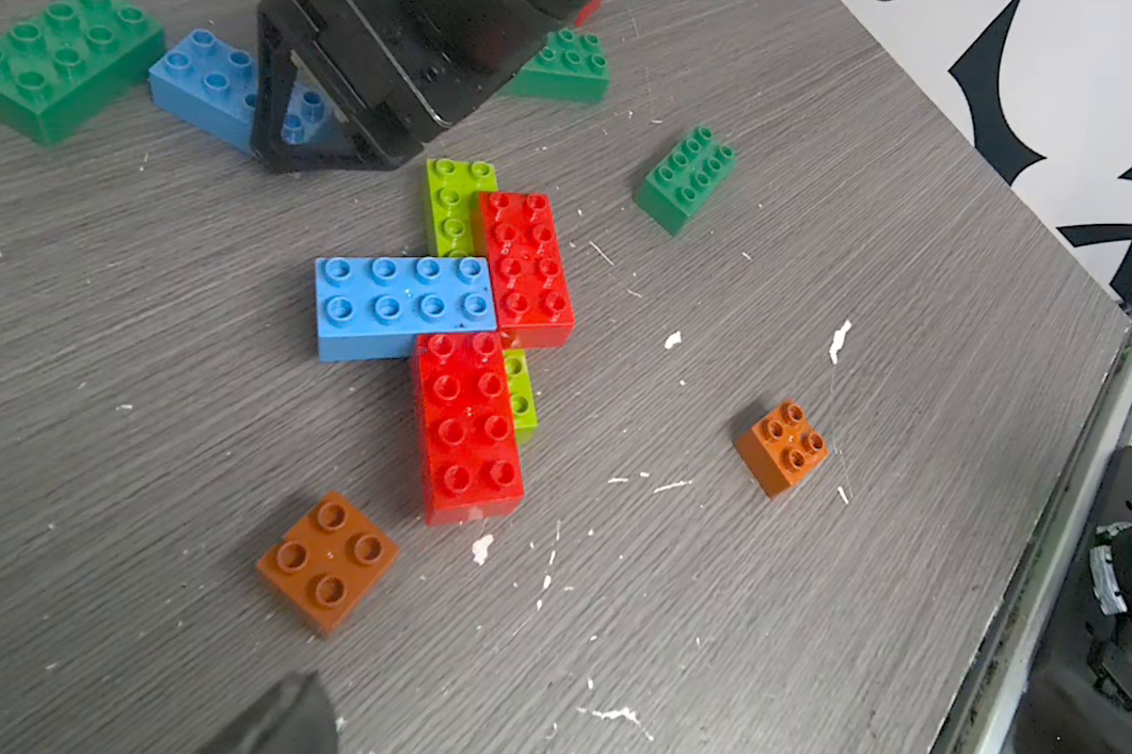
Question: If a tracker's offset is estimated x minus true x (rightward positive), and it put the estimate on the blue brick seen at (383, 301) when the truth was the dark green studded brick seen at (682, 181), is the offset negative or positive? Return JSON.
Answer: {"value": "negative"}

Question: Would denying that the dark green studded brick seen at (682, 181) is to the right of the blue brick seen at (383, 301) be a mistake? Return JSON.
Answer: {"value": "yes"}

